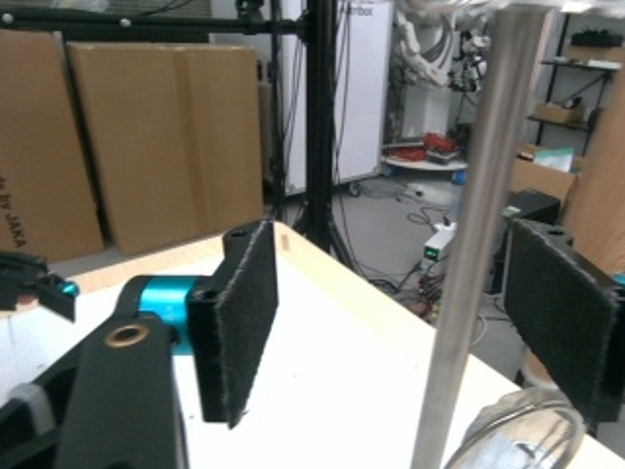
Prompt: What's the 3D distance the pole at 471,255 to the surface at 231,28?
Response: 132.8 centimeters

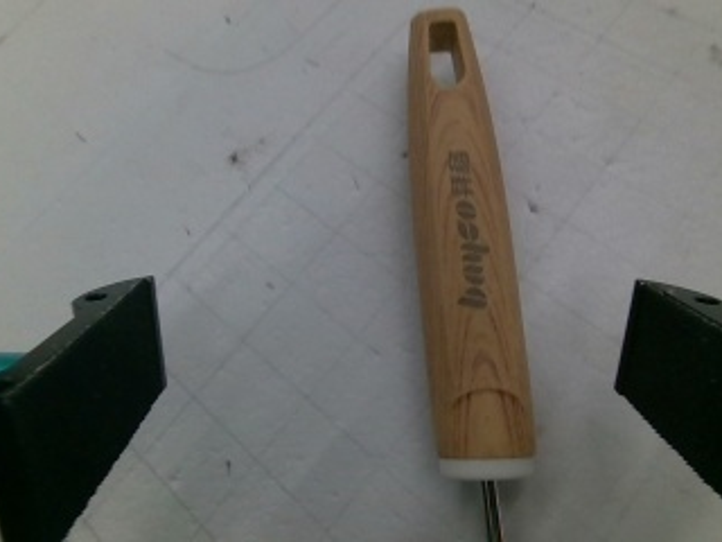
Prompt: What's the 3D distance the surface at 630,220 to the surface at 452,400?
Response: 7.1 centimeters

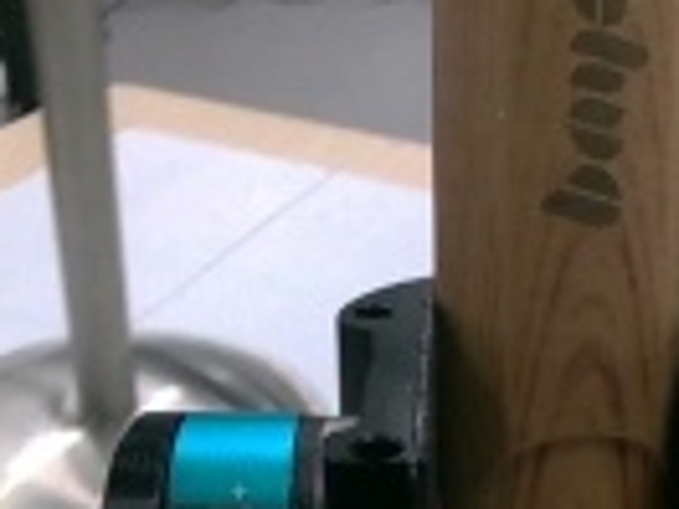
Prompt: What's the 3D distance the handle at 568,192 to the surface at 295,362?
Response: 35.6 centimeters

